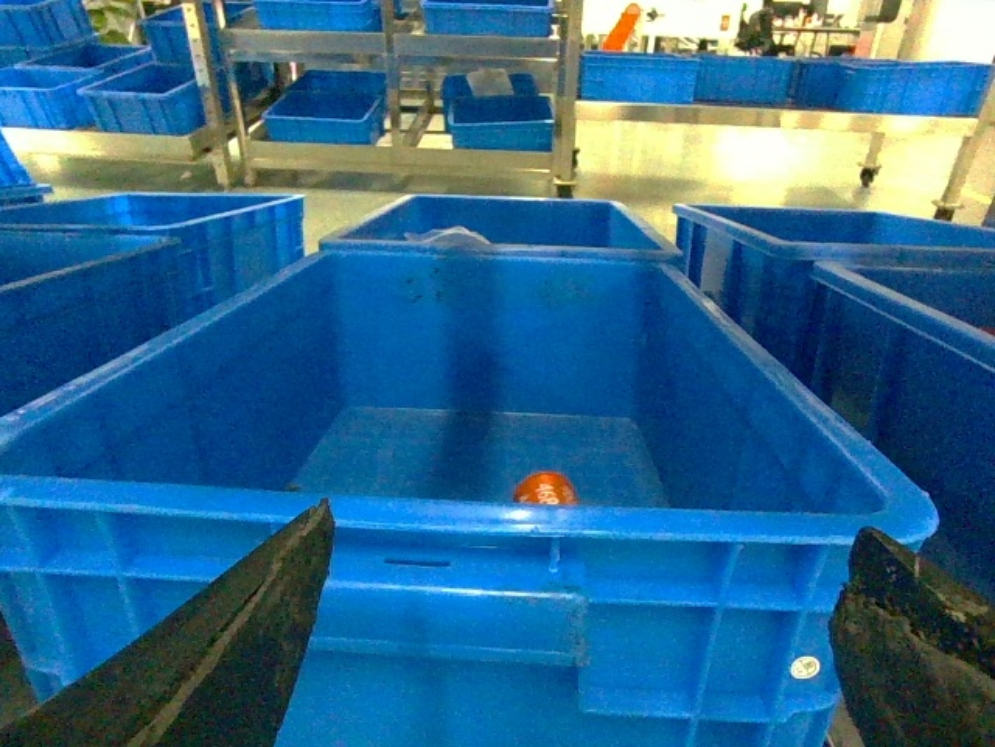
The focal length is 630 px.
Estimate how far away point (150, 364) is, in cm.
29.6
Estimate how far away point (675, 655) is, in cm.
20.9
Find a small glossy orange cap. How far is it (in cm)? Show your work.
Pixel: (543, 489)
Opposite edges: (516, 487), (576, 487)
Apparent span = 576 - 516 = 60 px
Real span ≈ 4.1 cm
Depth = focal length · real span / apparent span = 630 · 4.1 / 60 = 43.0 cm
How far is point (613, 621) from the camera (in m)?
0.201
